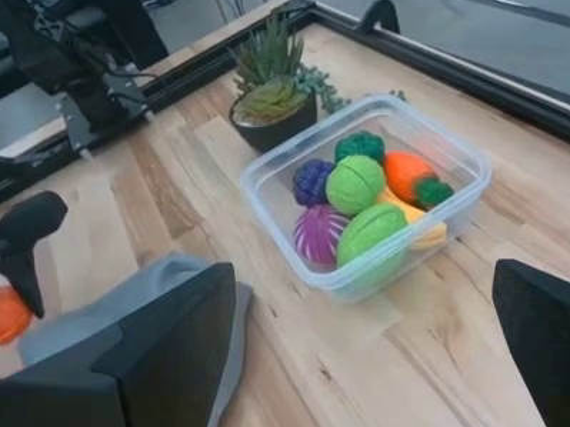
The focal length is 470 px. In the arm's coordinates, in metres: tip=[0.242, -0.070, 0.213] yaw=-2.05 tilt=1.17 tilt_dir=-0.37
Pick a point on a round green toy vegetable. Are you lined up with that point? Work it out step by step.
Round green toy vegetable: at (363, 143)
Going straight down, the gripper lands: below the image
Error right in the image ≈ -0.019 m
Error up in the image ≈ 0.280 m
Image right, in the arm's axes = (cos(yaw), sin(yaw)) = (cos(-2.05), sin(-2.05)) = (-0.461, -0.887)
Image up, in the arm's axes = (-sin(yaw), cos(yaw)) = (0.887, -0.461)
Move = error right * image right + error up * image up = -0.019 * (-0.461, -0.887) + 0.280 * (0.887, -0.461) = (0.257, -0.112) m
Target = tip + move = (0.242, -0.070) + (0.257, -0.112) = (0.499, -0.182) m
Length of the move = sqrt(0.257^2 + (-0.112)^2) = 0.280 m
Lined up (within 0.02 m)? 0.280 >= 0.02, so no
